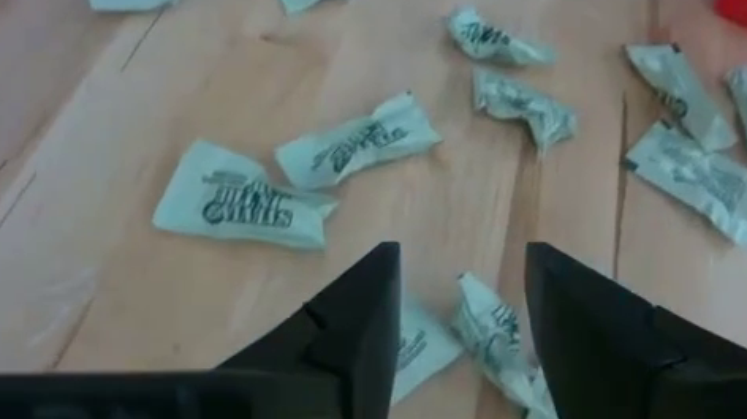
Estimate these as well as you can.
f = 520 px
To slide the pale green-and-white packet at (693, 174) toward the centre of the photo, which side of it should I push, left or right?
A) left
B) right
=> B) right
Would the horizontal pixel coordinate of the centre be smaller than that of the pale green-and-white packet at (693, 174)?
A) yes
B) no
=> A) yes
